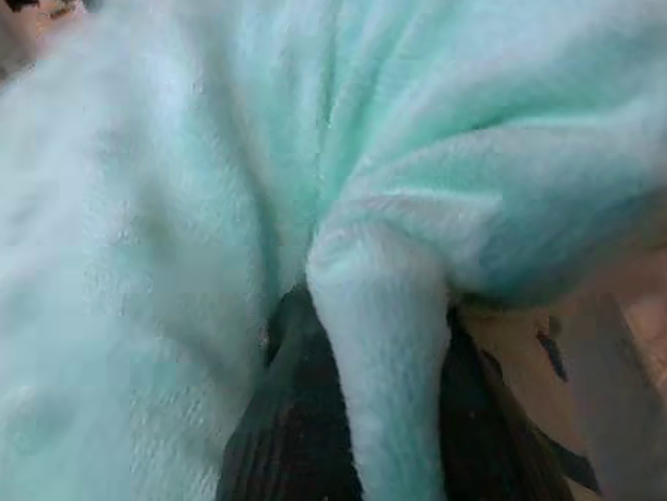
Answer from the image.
sensor-to-pillow @ 380,402 distance (centimeters):
5.9
distance from camera to point 456,179 (centimeters):
7.2
the pillow @ 380,402 to point 456,179 straight line (centimeters):
2.9
distance from camera to point 168,172 (centimeters):
10.3
Euclidean distance point 172,305 to point 195,10 (centimeters):
6.3
